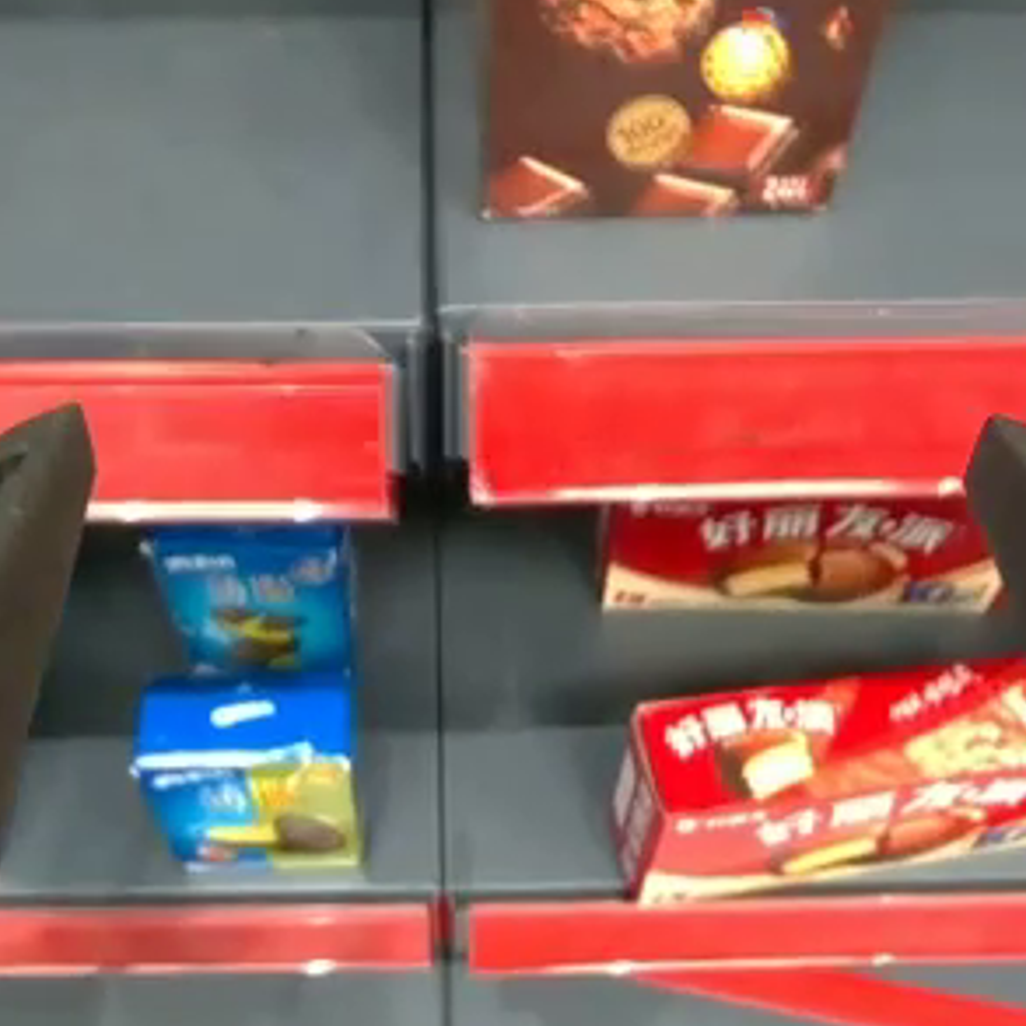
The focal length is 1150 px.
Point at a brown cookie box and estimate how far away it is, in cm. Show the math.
Location: (688, 12)
Edges: (491, 36), (873, 36)
Apparent span = 873 - 491 = 382 px
Actual span ≈ 9.4 cm
Depth = focal length * actual span / apparent span = 1150 * 9.4 / 382 = 28.3 cm
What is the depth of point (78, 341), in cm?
28.0
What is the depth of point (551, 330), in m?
0.292
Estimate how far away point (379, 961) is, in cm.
67.0
